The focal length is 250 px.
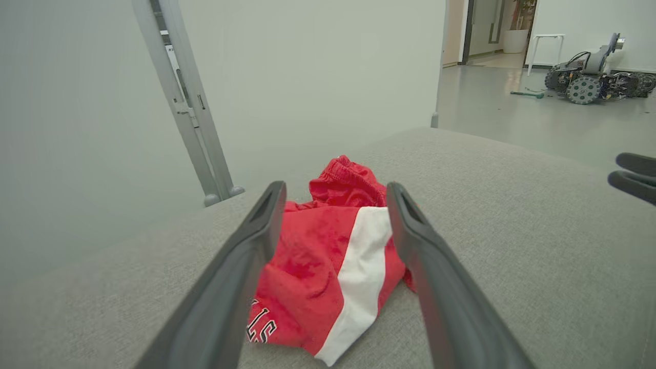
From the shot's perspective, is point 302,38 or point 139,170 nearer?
point 139,170

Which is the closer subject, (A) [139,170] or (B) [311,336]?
(B) [311,336]

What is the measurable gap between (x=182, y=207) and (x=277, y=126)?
1.113 feet

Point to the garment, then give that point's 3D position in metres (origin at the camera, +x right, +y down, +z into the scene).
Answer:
(328, 266), at (0.000, 0.070, 0.192)

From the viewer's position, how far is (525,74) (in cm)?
284.7

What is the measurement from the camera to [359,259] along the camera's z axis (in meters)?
0.206

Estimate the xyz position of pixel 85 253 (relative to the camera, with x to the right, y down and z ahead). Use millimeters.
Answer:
(-575, 184, 563)

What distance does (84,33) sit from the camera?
1.459 ft

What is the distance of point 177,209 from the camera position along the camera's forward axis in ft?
2.155

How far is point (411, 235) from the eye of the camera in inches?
3.18

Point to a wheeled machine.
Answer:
(589, 82)

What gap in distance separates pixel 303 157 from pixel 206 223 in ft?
1.603

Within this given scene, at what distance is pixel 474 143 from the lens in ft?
1.737

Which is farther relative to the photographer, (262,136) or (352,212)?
(262,136)

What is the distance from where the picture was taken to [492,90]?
2366mm

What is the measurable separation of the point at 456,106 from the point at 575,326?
218.7cm

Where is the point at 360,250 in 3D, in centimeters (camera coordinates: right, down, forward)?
(2.6, 6.2, 20.8)

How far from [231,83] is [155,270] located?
18.96 inches

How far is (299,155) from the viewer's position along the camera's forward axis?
0.810 meters
